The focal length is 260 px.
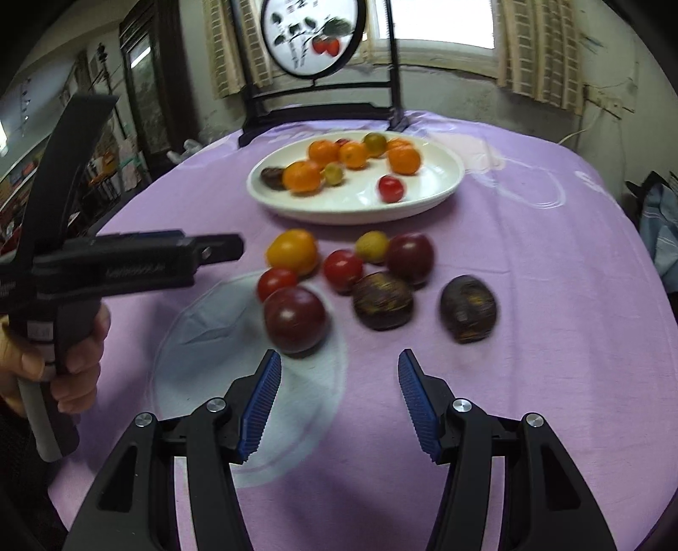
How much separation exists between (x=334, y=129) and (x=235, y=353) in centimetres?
47.8

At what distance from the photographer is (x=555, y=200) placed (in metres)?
0.239

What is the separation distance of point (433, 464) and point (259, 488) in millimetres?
96

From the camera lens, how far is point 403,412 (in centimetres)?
13.3

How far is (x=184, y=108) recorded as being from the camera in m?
1.090

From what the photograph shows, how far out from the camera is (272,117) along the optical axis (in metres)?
0.507

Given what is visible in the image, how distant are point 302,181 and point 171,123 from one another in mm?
1525

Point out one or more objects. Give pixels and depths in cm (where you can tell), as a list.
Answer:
- red cherry tomato [390,189]: 23.9 cm
- white plate [432,193]
- yellow-orange tomato [293,251]: 19.0 cm

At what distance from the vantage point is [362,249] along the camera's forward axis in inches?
8.05

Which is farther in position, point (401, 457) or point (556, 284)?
point (556, 284)

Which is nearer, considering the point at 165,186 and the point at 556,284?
the point at 556,284

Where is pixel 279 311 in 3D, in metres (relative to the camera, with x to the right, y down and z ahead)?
(-0.035, 0.013, 0.148)

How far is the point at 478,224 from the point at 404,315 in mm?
144

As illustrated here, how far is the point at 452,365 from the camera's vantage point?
147mm

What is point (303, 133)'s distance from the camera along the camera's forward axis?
466mm

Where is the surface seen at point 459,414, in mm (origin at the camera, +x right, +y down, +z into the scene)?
(38, 40, 70)

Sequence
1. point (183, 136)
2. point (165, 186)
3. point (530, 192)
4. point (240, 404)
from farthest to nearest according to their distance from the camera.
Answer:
point (183, 136), point (165, 186), point (530, 192), point (240, 404)

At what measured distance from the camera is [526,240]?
20.5 cm
